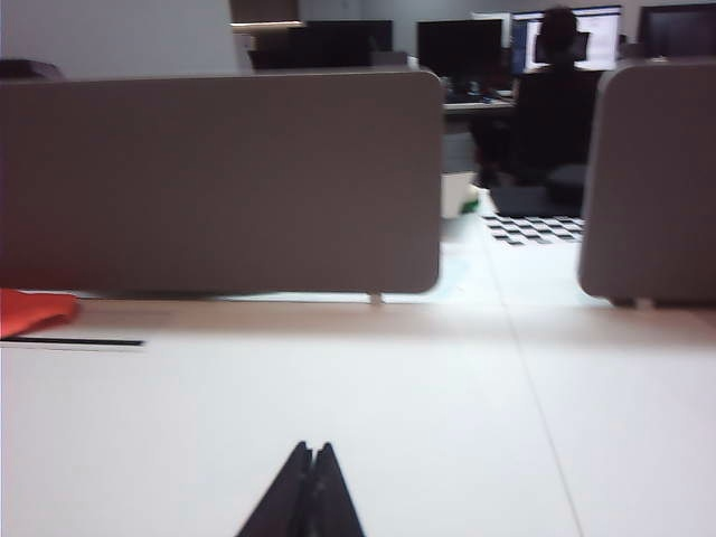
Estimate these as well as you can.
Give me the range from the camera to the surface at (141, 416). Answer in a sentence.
The z-distance from the camera to the surface at (141, 416) is 57.6 cm.
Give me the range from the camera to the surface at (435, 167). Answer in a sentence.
The z-distance from the camera to the surface at (435, 167) is 68.9 cm.
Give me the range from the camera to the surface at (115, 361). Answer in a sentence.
The z-distance from the camera to the surface at (115, 361) is 68.3 cm.
